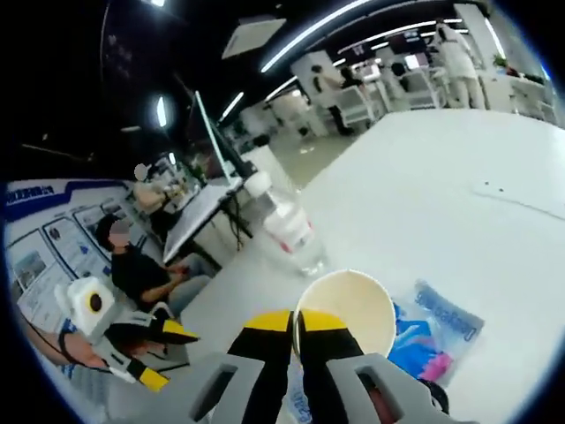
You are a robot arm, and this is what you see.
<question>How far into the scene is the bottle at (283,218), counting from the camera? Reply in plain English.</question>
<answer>The bottle at (283,218) is at a depth of 0.232 meters.</answer>
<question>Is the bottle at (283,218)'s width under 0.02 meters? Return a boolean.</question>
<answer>false</answer>
